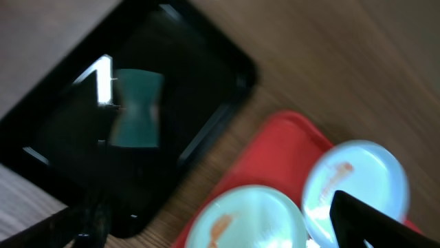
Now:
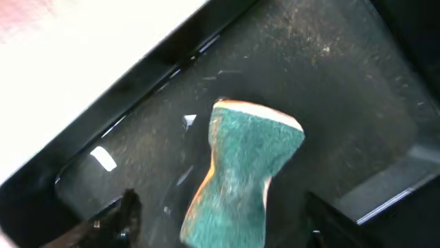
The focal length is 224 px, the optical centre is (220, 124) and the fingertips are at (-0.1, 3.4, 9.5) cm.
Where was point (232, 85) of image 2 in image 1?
[125, 64]
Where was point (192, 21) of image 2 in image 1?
[95, 31]
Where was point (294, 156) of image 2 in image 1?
[162, 88]
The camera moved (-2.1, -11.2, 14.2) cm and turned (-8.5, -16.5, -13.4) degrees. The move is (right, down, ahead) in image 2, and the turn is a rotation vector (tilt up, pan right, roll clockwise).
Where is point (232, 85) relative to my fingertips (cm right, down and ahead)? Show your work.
Same point in image 1: (125, 64)
Lens distortion: small
Without the rotation = (125, 64) rotated by (8.5, 16.5, 13.4) degrees = (211, 19)
Disparity in y = 19 - 85 = -66 px
Pixels from centre = 19 - 124 = -105 px
Depth = (focal length * move down - pixels from centre * move ahead) / disparity = (224 * (-11.2) - (-105) * 14.2) / (-66) = (-2508.8 - (-1491)) / (-66) = -1017.8 / (-66) = 15.4 cm
Right of the camera = (x - centre x) * depth / focal length = (232 - 220) * 15.4 / 224 = 0.8 cm
Down from the camera = (y - centre y) * depth / focal length = (85 - 124) * 15.4 / 224 = -2.7 cm
From the fingertips = (right, down, depth) - fingertips = (0.8, -2.7, 15.4) - (-0.1, 3.4, 9.5) = (0.9, -6.1, 5.9) cm
Would closing now pinch that exact spot? no
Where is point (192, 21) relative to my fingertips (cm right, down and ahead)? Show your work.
Same point in image 1: (95, 31)
Lens distortion: small
Without the rotation = (95, 31) rotated by (8.5, 16.5, 13.4) degrees = (190, -18)
Disparity in y = -18 - 21 = -39 px
Pixels from centre = -18 - 124 = -142 px
Depth = (focal length * move down - pixels from centre * move ahead) / disparity = (224 * (-11.2) - (-142) * 14.2) / (-39) = (-2508.8 - (-2016.4)) / (-39) = -492.4 / (-39) = 12.6 cm
Right of the camera = (x - centre x) * depth / focal length = (192 - 220) * 12.6 / 224 = -1.6 cm
Down from the camera = (y - centre y) * depth / focal length = (21 - 124) * 12.6 / 224 = -5.8 cm
From the fingertips = (right, down, depth) - fingertips = (-1.6, -5.8, 12.6) - (-0.1, 3.4, 9.5) = (-1.5, -9.2, 3.1) cm
Would closing now pinch that exact spot? no
